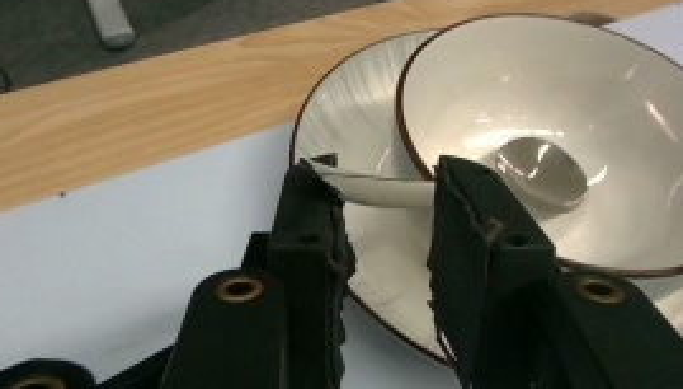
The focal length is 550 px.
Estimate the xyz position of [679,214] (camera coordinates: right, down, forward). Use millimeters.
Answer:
(111, 7, 181)

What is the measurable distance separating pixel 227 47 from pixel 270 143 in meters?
0.103

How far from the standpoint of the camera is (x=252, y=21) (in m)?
1.345

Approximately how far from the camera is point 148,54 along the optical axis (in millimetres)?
1232

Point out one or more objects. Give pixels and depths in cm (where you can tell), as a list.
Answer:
- saucer (374,263): 20.7 cm
- spoon (509,171)
- bowl (613,123): 21.0 cm

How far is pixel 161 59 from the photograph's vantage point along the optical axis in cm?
31.4

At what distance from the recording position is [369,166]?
0.782ft

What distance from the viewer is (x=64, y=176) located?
0.254 m

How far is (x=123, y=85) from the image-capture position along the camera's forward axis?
0.297 meters

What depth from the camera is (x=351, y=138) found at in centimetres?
24.0

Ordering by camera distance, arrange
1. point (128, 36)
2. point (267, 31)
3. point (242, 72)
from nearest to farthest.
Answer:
point (242, 72) → point (267, 31) → point (128, 36)

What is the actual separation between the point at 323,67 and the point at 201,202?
131 millimetres

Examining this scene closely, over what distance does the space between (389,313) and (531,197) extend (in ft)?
0.247

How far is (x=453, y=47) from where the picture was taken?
7.83 inches

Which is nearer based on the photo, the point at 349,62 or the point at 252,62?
the point at 349,62

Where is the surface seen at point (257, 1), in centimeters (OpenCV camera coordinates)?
(-21.4, -49.3, 139.7)

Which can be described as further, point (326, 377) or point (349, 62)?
point (349, 62)

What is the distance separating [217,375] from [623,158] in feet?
0.635
